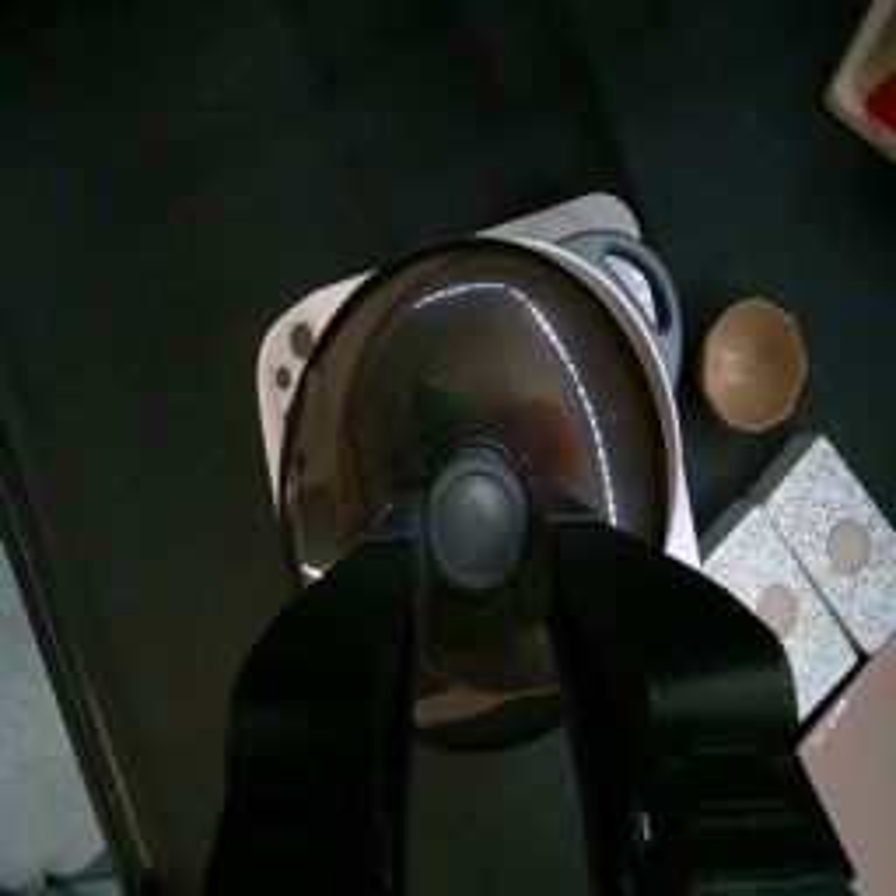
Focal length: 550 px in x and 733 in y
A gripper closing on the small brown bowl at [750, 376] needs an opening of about 4.4 cm.
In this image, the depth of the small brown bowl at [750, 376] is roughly 25.7 cm.
